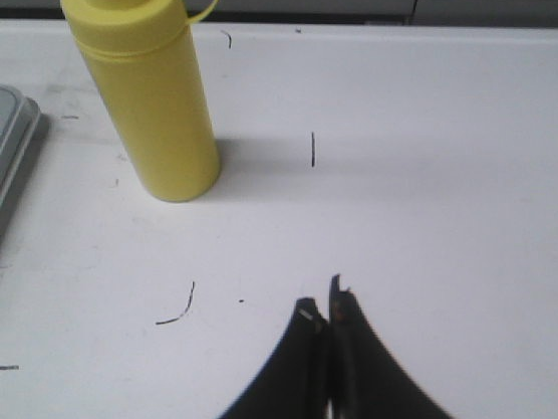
The bottle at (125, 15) right of the gripper?
no
To aim the TCP right at the bottle, is that up or down in the image?
up
tcp to the bottle along the approach axis, how far
Report lengths in millimetres.
166 millimeters
